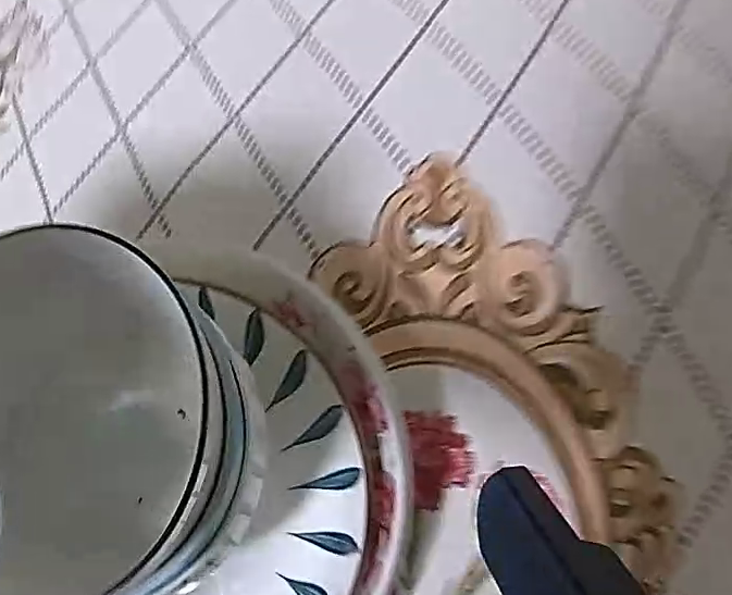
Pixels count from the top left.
Question: Which one is farther, camera-wise: the spot at (288,165) or the spot at (185,522)?
[1] the spot at (185,522)
[2] the spot at (288,165)
Answer: 2

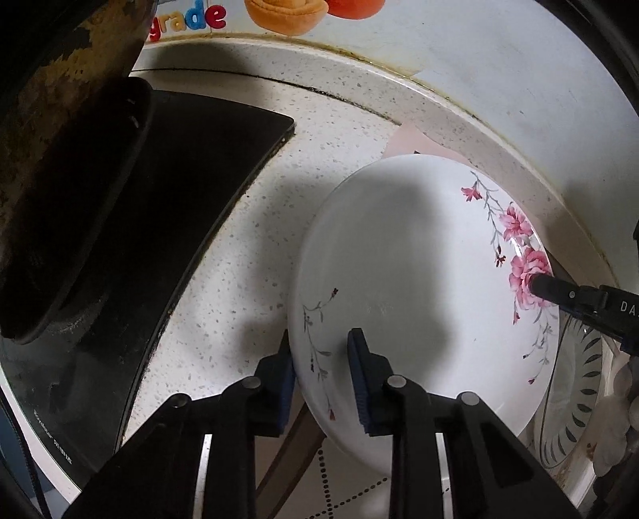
Question: Which one is farther, camera-wise: the spot at (455,166) or the spot at (258,76)?
[1] the spot at (455,166)
[2] the spot at (258,76)
Answer: 2

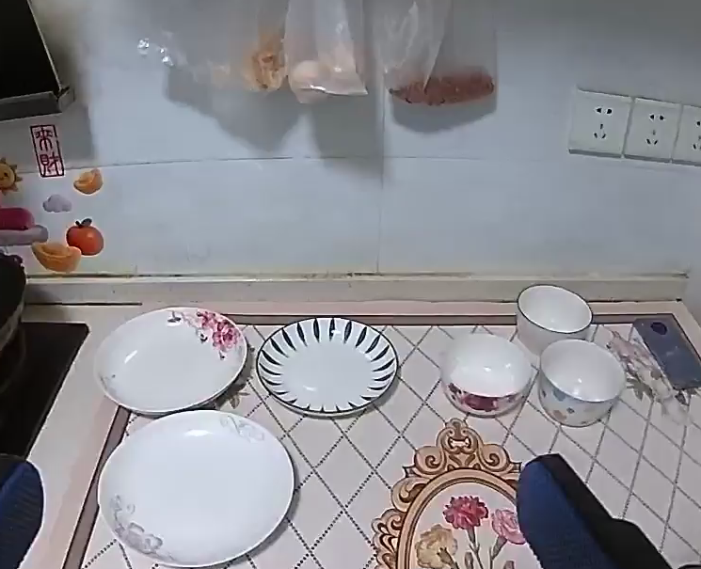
Question: Which one is farther, camera-wise: the spot at (292,229) or the spot at (470,61)?
[1] the spot at (292,229)
[2] the spot at (470,61)
Answer: 1

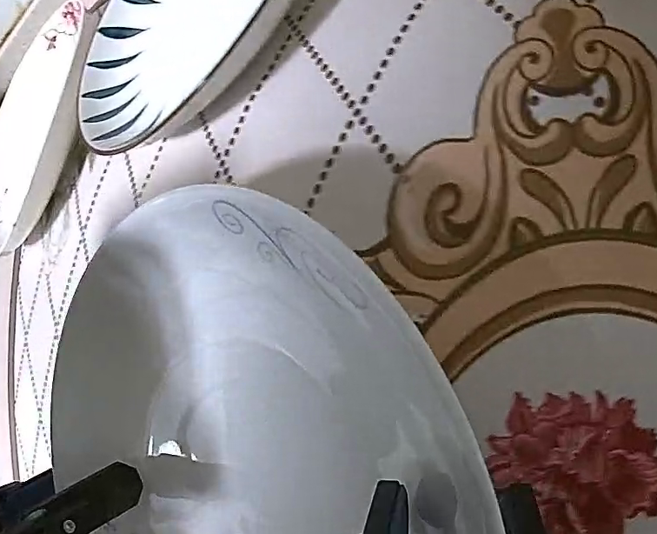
Question: Which one is farther, camera-wise: the spot at (173,171) or the spot at (59,65)?
[1] the spot at (173,171)
[2] the spot at (59,65)
Answer: 2

